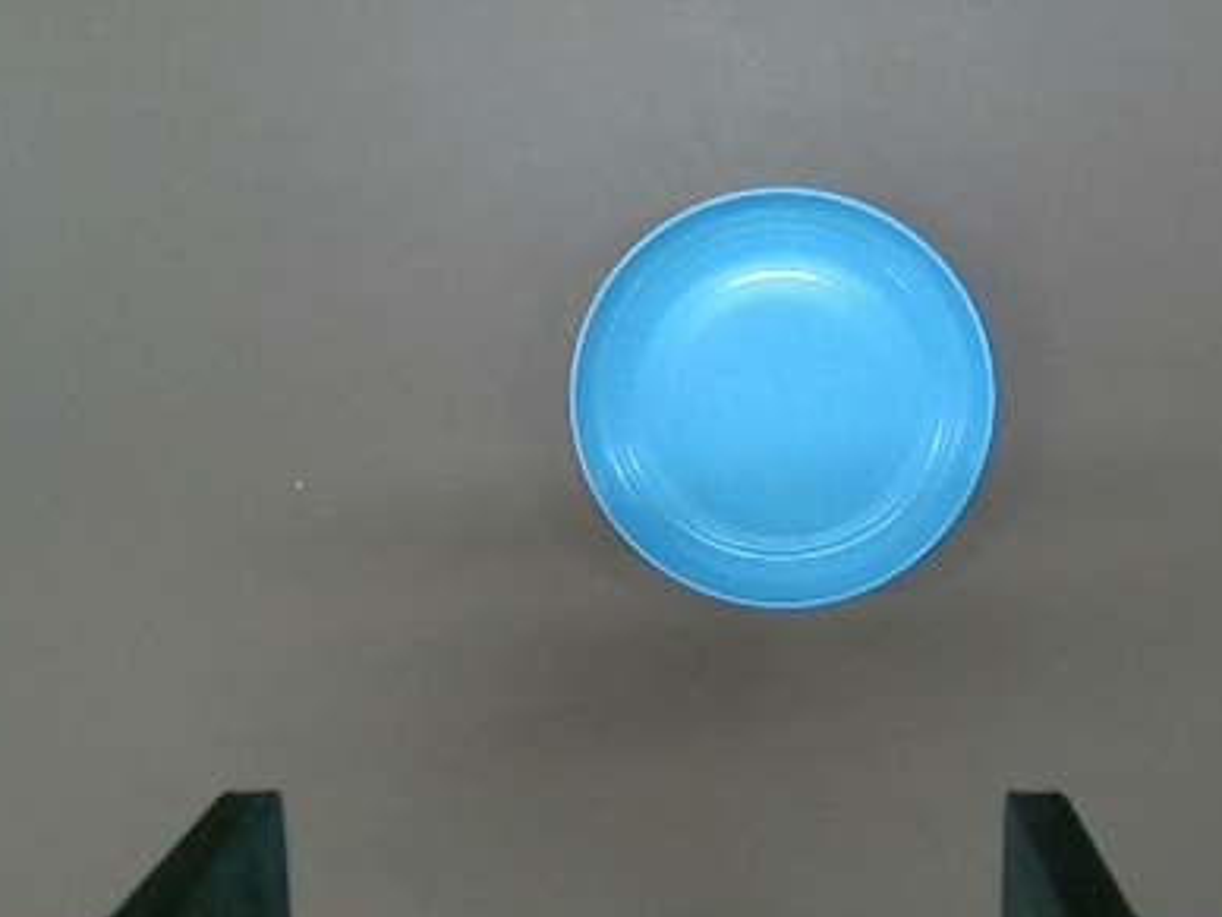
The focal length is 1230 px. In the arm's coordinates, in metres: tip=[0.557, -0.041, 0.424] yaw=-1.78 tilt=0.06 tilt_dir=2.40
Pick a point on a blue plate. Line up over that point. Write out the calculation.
Blue plate: at (782, 382)
Where the gripper would land: (730, 366)
Offset right in the image ≈ 0.025 m
Offset up in the image ≈ -0.008 m
Image right, in the arm's axes = (cos(yaw), sin(yaw)) = (cos(-1.78), sin(-1.78)) = (-0.208, -0.978)
Image up, in the arm's axes = (-sin(yaw), cos(yaw)) = (0.978, -0.208)
Move = offset right · image right + offset up · image up = 0.025 · (-0.208, -0.978) + (-0.008) · (0.978, -0.208) = (-0.013, -0.023) m
Target = tip + move = (0.557, -0.041) + (-0.013, -0.023) = (0.544, -0.064) m
Distance to move = √((-0.013)² + (-0.023)²) = 0.026 m
Lined up before moving (within 0.02 m)? 0.026 ≥ 0.02, so no
